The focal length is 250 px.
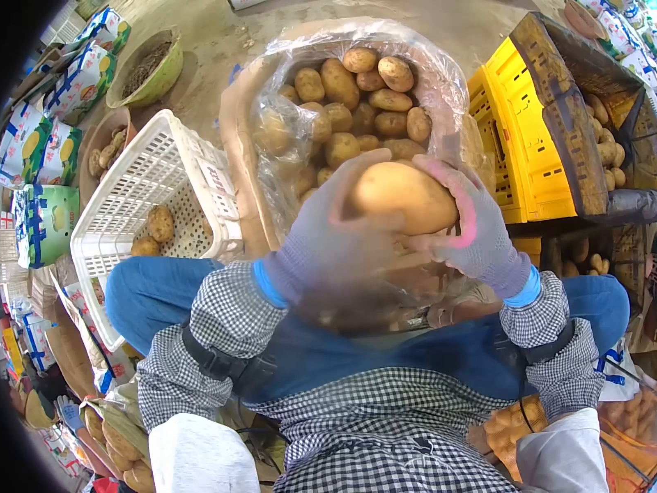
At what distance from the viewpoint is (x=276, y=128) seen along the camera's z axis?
1.402 feet

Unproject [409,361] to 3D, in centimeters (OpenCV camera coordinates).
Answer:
(12.5, 18.6, 36.3)

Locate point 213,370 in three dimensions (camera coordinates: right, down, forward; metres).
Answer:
(-0.124, 0.126, 0.221)

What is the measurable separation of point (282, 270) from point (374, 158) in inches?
5.25

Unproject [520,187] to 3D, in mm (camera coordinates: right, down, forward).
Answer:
(406, -129, 416)

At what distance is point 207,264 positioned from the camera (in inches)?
12.91

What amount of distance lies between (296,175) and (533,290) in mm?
423

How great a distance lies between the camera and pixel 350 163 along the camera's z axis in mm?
224

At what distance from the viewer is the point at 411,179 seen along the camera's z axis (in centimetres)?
21.0

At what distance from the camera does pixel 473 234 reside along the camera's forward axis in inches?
8.24

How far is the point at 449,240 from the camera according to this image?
8.71 inches

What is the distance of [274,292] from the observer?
221 millimetres

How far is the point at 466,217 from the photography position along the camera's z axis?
0.209 meters

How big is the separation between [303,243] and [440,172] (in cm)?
14.0

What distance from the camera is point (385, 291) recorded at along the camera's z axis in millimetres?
386

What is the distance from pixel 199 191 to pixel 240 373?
0.301 m

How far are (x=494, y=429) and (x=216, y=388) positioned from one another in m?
0.861
